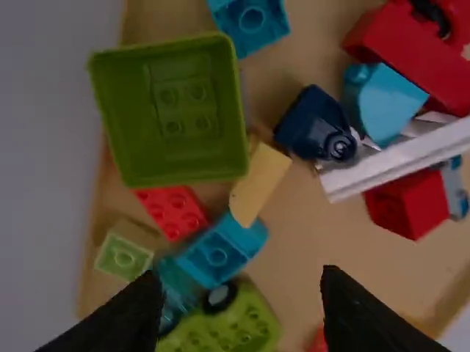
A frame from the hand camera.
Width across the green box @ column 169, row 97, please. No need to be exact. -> I'd put it at 0.07 meters.
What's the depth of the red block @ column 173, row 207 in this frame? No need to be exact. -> That's 0.18 meters.
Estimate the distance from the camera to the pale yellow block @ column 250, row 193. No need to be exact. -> 0.16 meters, roughly.
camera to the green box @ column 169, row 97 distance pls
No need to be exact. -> About 0.13 meters from the camera.
